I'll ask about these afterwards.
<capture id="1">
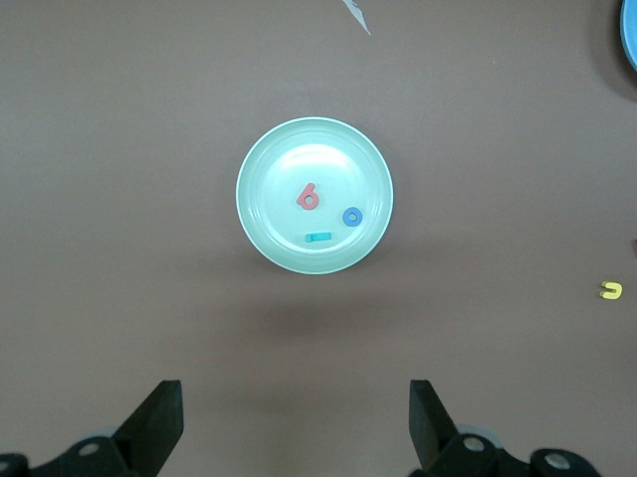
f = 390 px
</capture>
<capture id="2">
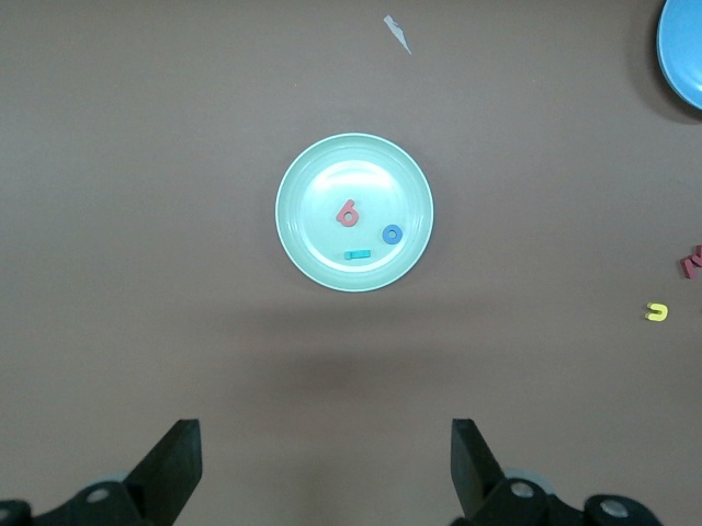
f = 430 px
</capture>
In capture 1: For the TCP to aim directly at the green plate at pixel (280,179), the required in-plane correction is 4 cm to the left and 11 cm up.
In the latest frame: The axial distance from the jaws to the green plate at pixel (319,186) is 39 cm.
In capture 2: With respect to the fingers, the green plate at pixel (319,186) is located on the left.
